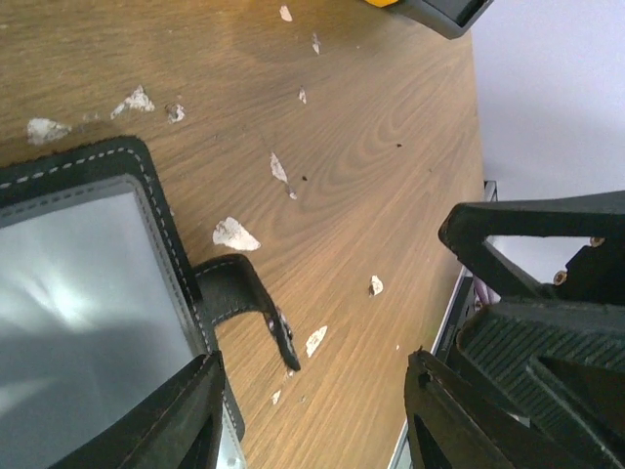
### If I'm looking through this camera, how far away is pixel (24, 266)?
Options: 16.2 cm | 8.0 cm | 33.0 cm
8.0 cm

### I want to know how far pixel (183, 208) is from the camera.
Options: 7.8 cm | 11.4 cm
11.4 cm

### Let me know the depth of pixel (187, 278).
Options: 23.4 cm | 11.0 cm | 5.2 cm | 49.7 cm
11.0 cm

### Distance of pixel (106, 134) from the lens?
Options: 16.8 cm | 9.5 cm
9.5 cm

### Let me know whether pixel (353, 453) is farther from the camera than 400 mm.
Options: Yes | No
No

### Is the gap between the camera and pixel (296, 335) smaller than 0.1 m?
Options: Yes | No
No

